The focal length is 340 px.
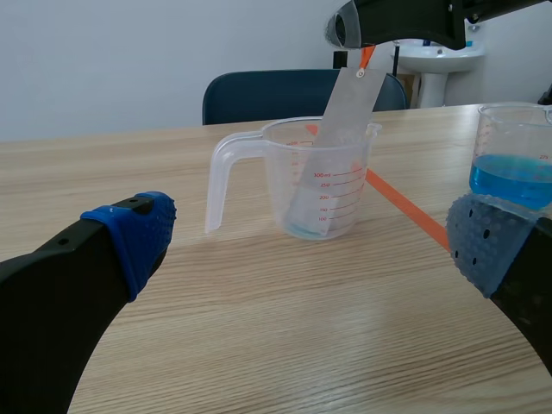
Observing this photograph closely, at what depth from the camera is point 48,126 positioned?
0.967m

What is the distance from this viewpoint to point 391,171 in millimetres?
421

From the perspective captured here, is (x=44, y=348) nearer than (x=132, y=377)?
Yes

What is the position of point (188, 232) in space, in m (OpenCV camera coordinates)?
(-0.081, 0.017, 0.303)

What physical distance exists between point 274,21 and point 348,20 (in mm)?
1414

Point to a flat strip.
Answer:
(333, 146)

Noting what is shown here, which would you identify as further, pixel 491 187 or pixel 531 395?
pixel 491 187

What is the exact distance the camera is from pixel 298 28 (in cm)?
154.7

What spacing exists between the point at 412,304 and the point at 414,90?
250.6 cm

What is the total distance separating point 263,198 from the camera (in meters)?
0.360

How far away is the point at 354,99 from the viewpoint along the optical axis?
0.959 feet

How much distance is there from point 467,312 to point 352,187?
0.115 metres

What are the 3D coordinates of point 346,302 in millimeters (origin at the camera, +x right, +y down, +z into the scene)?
(45, 59, 225)

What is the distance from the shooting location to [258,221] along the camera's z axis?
318mm

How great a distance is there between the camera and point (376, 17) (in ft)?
0.686

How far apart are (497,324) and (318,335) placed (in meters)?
0.110

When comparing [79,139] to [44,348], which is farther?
[79,139]

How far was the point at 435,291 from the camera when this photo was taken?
0.232 m
